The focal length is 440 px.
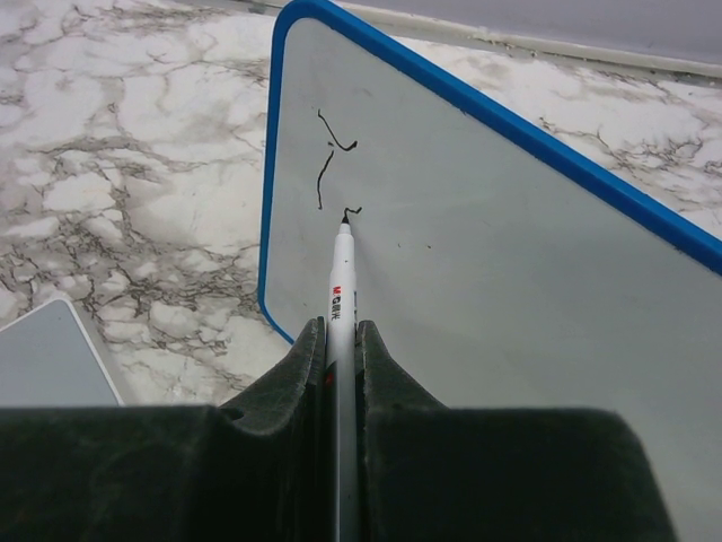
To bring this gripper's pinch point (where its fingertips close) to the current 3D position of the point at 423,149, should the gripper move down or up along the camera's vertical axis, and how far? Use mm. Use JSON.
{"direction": "up", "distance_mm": 60}

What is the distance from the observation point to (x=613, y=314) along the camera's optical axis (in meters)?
0.133

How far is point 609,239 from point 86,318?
332 millimetres

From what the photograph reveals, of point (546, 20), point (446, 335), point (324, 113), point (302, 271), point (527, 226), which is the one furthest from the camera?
point (546, 20)

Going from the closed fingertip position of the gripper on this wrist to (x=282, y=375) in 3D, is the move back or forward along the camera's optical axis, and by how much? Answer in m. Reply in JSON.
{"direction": "back", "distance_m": 0.051}

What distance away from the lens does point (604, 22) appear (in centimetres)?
44.5

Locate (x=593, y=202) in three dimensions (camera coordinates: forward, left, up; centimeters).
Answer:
(11.8, -6.2, 1.9)

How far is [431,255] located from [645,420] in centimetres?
9.1

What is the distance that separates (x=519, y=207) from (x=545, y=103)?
344 mm

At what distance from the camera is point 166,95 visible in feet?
1.354

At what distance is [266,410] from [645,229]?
0.337ft

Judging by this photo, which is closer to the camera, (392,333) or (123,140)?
(392,333)

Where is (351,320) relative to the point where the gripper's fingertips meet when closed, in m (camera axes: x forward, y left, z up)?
(-0.007, -0.002, 0.005)

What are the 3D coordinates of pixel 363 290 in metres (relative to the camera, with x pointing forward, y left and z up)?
(0.211, 0.000, -0.008)

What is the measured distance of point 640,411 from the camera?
0.479 ft

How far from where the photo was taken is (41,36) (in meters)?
0.442

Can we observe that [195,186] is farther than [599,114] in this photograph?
No

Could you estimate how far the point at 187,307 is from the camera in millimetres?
327

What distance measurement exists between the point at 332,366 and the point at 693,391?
0.107m

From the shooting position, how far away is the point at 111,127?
1.298 ft

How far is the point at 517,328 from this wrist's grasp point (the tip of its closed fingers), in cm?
6.2

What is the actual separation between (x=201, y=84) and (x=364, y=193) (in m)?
0.328

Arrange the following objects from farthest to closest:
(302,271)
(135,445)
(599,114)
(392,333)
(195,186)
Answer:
(599,114), (195,186), (302,271), (392,333), (135,445)

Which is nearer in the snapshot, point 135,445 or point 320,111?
point 135,445

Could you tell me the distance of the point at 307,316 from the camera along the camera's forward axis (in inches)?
10.37

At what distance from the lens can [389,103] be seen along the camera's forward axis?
14.3 cm

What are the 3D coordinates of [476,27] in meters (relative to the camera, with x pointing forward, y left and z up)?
(0.471, -0.121, 0.265)
